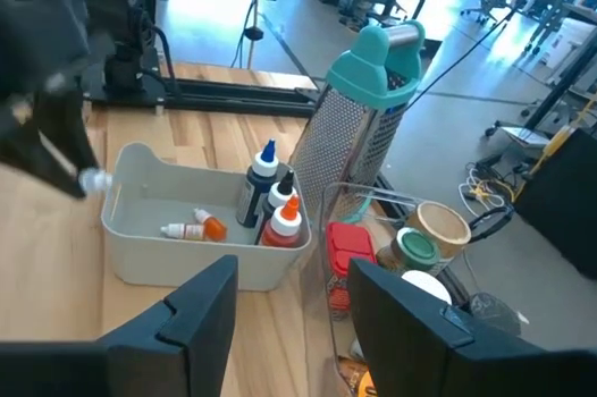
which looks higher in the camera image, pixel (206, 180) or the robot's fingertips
Pixel (206, 180).

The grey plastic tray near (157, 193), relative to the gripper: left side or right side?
left

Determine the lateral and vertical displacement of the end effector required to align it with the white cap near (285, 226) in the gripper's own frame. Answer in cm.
0.7 right, then 8.2 down

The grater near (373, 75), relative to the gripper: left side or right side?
right

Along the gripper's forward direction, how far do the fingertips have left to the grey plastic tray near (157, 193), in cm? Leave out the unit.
33.1

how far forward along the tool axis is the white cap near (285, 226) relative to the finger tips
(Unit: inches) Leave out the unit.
8.6

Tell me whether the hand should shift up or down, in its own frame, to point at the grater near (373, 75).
up

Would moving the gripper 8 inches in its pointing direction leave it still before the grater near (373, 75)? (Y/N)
Y.

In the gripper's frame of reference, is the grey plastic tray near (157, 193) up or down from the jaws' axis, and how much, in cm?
8.8 down

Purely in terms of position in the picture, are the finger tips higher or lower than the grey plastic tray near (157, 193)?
Lower.

